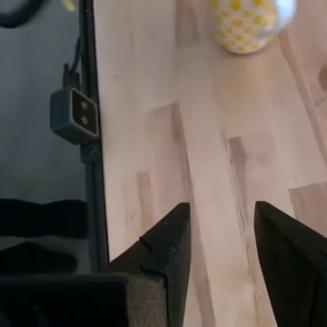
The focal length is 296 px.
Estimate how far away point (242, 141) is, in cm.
29.7
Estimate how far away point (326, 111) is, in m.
0.29
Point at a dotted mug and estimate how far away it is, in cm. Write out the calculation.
Location: (251, 23)
Edges: (214, 27), (282, 27)
Size in the image = 282 - 214 = 68 px
True size ≈ 6.9 cm
Distance = focal length * true size / size in the image = 296 * 6.9 / 68 = 30.0 cm
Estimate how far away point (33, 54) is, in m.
1.55
